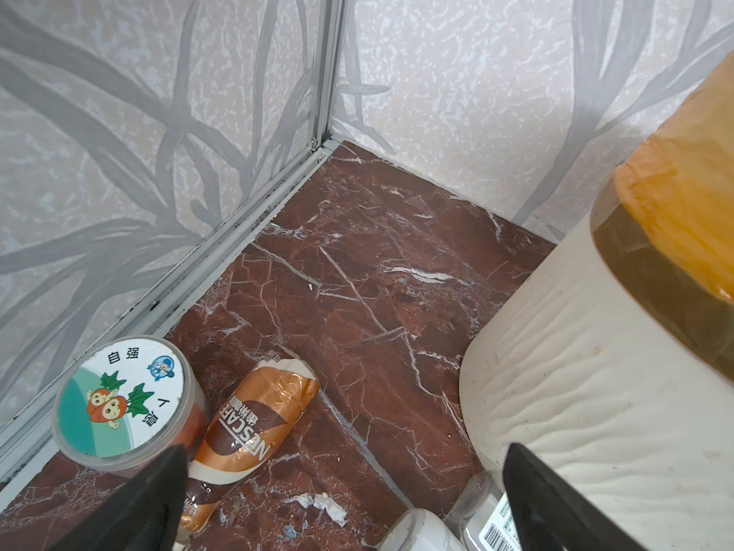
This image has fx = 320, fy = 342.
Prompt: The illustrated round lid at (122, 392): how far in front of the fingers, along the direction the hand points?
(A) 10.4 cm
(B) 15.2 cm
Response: A

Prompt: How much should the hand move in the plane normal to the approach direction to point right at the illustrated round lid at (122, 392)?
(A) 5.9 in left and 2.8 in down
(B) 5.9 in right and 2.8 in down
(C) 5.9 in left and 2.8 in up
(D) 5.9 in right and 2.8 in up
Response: A

